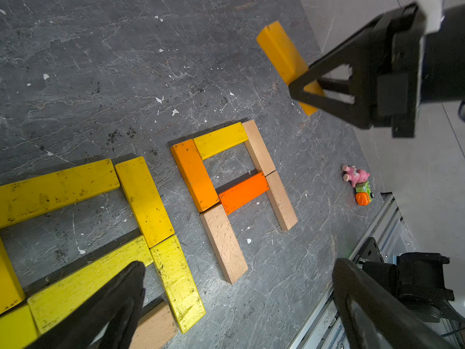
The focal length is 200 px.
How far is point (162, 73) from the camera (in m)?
0.282
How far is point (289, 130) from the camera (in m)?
0.412
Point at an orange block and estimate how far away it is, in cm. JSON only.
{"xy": [233, 197], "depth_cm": 28.0}
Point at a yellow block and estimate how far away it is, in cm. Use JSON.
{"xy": [13, 202], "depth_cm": 16.2}
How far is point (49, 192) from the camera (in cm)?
17.6
